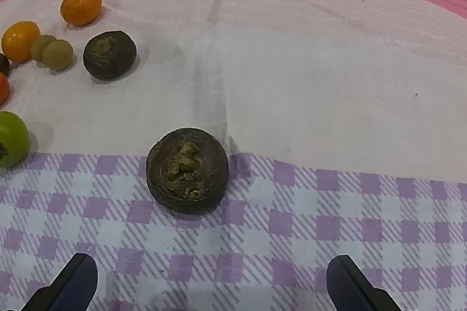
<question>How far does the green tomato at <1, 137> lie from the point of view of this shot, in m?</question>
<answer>0.145</answer>
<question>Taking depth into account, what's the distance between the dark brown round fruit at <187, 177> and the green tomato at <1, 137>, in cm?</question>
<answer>11.8</answer>
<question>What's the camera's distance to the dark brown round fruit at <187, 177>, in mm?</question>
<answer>134</answer>
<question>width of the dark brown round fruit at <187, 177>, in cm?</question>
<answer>4.1</answer>
